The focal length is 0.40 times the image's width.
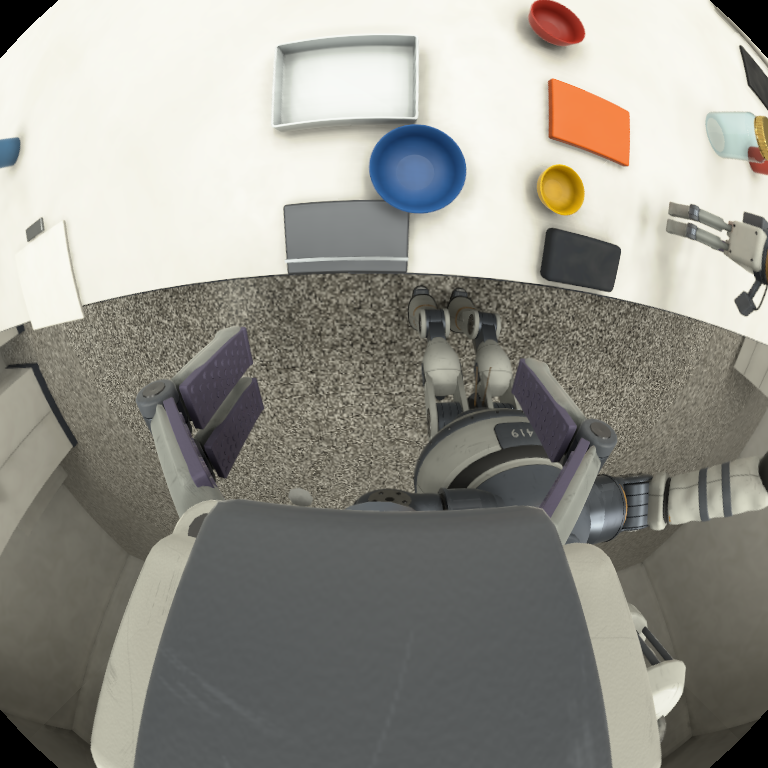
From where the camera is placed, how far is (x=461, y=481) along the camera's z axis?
0.453 meters

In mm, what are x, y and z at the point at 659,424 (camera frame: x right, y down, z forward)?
(2187, 321, 1691)

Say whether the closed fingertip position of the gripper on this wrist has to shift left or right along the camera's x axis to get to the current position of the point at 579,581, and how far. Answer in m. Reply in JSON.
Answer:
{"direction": "right", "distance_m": 0.029}

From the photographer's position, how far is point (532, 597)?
16 mm

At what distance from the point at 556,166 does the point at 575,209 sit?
57 millimetres

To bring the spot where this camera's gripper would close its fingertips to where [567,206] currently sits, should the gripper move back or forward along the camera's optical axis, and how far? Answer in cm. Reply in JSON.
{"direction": "forward", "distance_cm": 15.0}

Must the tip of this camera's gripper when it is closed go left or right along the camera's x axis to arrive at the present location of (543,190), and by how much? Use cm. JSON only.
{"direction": "right", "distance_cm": 19.4}

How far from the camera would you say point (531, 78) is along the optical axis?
0.663ft

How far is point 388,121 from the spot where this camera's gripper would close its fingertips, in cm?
29.9

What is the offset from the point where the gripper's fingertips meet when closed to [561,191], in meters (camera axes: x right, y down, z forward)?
(0.221, -0.235, 0.147)

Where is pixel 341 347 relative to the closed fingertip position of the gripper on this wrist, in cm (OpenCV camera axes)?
(-20.1, -16.6, 128.0)

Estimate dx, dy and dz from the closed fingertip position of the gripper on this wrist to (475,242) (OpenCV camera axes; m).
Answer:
(0.112, -0.168, 0.200)

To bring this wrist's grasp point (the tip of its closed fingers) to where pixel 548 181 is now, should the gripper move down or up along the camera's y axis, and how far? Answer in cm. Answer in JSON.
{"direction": "up", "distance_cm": 24.2}

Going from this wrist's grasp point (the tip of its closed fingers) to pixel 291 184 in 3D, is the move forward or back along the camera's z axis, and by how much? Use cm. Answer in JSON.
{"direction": "forward", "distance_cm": 16.3}

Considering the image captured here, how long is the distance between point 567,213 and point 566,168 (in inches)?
2.25

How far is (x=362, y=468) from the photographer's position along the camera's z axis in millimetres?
1871

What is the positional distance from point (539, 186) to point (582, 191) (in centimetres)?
6.0

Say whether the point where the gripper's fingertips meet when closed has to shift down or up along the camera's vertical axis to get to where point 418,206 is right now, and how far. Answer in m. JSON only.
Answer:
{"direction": "up", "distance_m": 0.189}

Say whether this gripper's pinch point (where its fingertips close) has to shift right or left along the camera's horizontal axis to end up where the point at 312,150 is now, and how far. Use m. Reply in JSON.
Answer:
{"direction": "left", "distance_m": 0.084}

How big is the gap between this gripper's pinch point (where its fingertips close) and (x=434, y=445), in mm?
423
